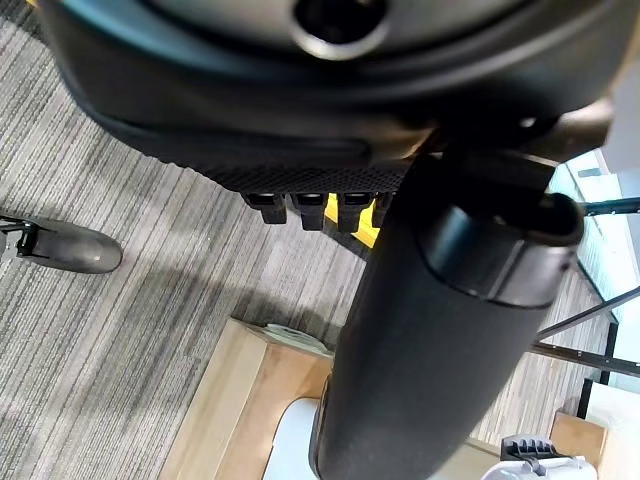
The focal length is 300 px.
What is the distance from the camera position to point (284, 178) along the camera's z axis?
9.4cm

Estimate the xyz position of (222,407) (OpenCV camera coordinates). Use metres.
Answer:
(-0.168, 0.232, 0.462)

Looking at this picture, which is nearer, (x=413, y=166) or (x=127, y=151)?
(x=413, y=166)

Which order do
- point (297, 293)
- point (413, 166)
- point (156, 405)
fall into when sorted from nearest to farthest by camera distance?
1. point (413, 166)
2. point (156, 405)
3. point (297, 293)

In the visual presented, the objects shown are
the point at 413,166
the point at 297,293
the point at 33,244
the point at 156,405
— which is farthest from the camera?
the point at 297,293

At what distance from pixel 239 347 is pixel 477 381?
19.22 inches

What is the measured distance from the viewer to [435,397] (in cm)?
7.0

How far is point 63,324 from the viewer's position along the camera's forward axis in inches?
17.82

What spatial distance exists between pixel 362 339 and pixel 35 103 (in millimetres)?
604

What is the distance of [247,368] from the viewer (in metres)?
0.454

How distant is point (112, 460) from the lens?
490 millimetres

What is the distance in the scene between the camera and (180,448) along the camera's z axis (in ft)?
1.673

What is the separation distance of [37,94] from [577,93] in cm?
63.0

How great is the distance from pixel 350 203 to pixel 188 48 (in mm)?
108

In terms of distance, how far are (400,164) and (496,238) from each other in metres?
0.026

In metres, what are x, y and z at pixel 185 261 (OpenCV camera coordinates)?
(-0.260, 0.012, 0.533)

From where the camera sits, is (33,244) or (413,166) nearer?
(413,166)

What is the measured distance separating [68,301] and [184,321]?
0.165 metres

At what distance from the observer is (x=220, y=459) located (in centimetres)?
41.0

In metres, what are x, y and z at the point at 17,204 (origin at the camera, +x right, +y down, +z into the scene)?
(-0.441, -0.071, 0.417)

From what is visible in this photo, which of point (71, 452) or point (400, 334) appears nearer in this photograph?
point (400, 334)

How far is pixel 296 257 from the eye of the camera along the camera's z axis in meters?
0.656

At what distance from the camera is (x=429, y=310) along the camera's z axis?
0.200ft
